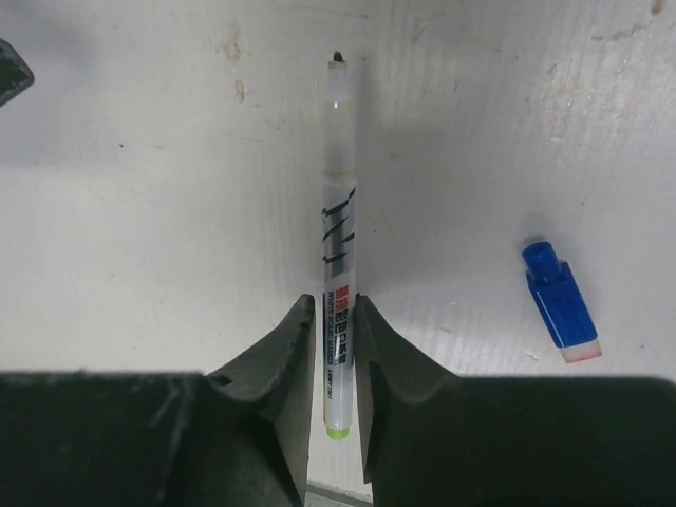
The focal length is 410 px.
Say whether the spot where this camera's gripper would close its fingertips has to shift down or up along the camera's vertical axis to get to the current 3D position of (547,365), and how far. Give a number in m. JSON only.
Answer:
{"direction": "down", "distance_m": 0.022}

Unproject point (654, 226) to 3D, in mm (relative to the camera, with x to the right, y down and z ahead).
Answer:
(91, -9, 117)

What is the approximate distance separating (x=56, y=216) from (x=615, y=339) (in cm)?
23.0

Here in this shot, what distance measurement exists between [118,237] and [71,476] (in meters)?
0.171

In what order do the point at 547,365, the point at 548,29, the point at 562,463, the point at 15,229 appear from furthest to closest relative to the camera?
the point at 15,229 > the point at 547,365 > the point at 548,29 > the point at 562,463

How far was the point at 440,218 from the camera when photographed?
5.28 inches

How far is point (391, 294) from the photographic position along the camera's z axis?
0.152 m

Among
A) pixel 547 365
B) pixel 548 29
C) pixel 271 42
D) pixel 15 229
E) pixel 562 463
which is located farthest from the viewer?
pixel 15 229

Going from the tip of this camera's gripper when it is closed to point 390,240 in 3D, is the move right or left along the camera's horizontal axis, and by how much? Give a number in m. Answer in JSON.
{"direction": "right", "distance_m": 0.019}

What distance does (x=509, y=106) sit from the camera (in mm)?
115

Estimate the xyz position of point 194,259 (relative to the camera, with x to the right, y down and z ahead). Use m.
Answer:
(-0.061, 0.001, 0.172)

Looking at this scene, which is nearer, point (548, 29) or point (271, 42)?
point (548, 29)

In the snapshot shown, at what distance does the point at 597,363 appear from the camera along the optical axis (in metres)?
0.140

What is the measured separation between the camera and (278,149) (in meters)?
0.140

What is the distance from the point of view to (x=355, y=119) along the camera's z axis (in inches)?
5.06

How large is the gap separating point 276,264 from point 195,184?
0.043m

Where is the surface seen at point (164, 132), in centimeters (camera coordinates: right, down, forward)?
(-6.4, -4.6, 15.0)

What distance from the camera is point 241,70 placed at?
132 mm

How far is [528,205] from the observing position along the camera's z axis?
125 millimetres

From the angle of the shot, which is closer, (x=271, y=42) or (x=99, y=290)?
(x=271, y=42)

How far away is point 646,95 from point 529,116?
0.028 meters

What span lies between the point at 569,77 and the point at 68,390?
126mm

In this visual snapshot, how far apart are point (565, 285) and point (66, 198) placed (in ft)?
0.652

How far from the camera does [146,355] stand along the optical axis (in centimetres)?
20.9

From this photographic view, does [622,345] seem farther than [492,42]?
Yes

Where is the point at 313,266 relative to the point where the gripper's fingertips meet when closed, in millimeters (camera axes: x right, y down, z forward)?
(-9, -14, 7)

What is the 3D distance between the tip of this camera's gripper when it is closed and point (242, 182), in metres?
0.056
